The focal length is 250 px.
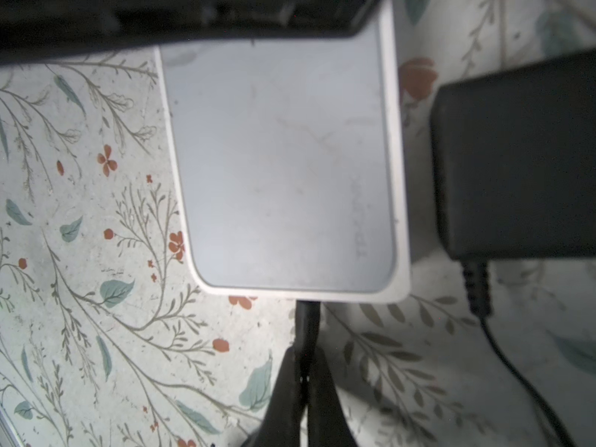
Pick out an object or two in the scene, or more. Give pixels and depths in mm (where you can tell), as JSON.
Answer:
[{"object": "thin black plug", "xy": [307, 322], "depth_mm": 81}, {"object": "white switch", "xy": [286, 165]}]

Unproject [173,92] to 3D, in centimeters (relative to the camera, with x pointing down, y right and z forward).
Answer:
(-3.7, -3.8, 7.6)

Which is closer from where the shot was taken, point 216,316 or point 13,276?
point 216,316

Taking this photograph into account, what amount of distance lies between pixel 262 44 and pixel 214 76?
17 millimetres

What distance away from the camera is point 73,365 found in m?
0.171

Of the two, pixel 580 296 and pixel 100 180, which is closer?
pixel 580 296

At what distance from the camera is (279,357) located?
10.4 cm

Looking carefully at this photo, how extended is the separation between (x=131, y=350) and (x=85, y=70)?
0.139m

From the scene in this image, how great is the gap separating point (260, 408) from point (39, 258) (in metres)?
0.172

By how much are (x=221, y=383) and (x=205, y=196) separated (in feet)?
0.288

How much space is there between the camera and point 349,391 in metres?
0.094

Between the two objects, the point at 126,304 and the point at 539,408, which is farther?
the point at 126,304

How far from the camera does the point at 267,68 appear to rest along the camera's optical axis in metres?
0.067

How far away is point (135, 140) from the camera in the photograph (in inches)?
4.68

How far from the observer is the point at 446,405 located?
0.264ft

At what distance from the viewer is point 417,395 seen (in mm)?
84

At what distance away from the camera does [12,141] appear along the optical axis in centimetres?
16.3

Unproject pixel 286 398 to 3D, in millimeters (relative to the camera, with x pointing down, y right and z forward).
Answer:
(44, -3, 68)
